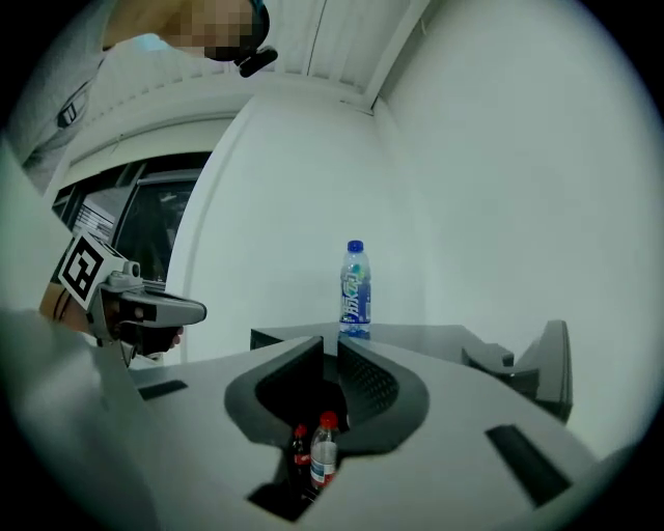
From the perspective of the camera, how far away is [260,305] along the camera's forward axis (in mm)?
534

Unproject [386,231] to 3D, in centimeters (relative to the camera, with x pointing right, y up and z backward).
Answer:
(27.2, 15.6, -74.2)

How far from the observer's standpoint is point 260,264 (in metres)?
0.569

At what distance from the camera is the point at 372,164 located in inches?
33.44

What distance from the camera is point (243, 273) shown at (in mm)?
545

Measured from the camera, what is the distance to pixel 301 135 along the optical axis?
0.785 metres

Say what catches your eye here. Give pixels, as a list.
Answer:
- clear red-capped bottle [323, 453]
- dark red-capped bottle [300, 451]

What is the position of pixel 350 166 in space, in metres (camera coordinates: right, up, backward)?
(0.105, 0.546, -0.797)

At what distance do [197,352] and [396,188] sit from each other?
1189mm

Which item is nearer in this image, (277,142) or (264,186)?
(264,186)

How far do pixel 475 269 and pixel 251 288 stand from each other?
79.0 centimetres

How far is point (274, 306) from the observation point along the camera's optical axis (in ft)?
1.789

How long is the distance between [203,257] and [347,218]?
634mm

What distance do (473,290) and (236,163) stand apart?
1157 mm

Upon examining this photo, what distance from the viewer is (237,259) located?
0.551m

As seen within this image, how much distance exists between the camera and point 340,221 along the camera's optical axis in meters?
0.695

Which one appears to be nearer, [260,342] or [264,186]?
[260,342]

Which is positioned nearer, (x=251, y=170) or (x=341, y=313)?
(x=341, y=313)
